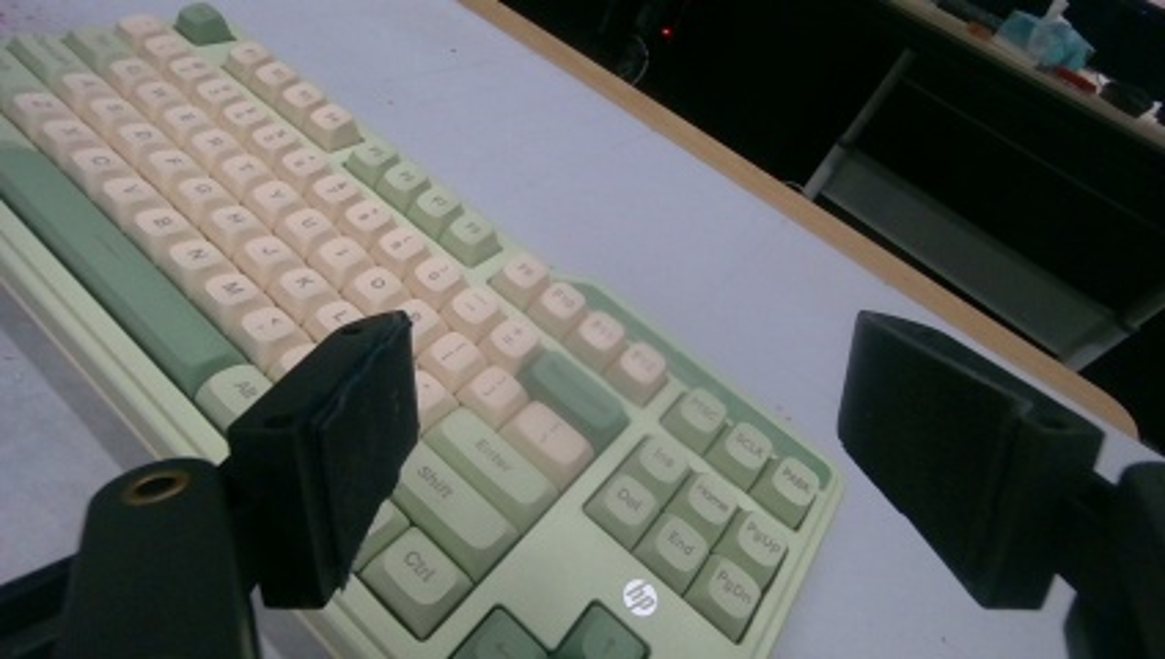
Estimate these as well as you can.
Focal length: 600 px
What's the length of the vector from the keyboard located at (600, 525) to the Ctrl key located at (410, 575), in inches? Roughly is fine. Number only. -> 2
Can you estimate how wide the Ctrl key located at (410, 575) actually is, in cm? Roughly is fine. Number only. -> 2
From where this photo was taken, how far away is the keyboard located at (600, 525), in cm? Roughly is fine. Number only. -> 18
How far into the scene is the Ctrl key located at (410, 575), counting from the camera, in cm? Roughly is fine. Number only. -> 15
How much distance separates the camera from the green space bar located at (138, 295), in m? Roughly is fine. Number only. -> 0.18
